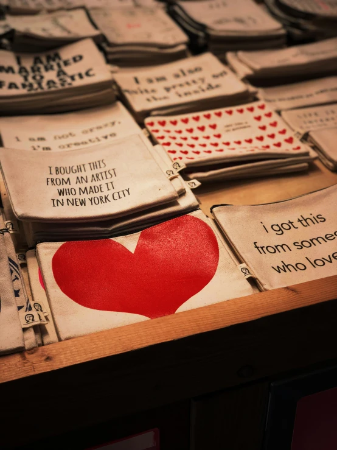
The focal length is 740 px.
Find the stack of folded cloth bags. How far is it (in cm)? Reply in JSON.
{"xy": [231, 142], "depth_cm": 97.9}
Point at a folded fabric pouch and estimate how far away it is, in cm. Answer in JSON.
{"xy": [138, 275], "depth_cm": 80.4}
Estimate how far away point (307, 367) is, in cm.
82.9
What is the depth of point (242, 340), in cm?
75.6
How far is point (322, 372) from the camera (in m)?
0.82
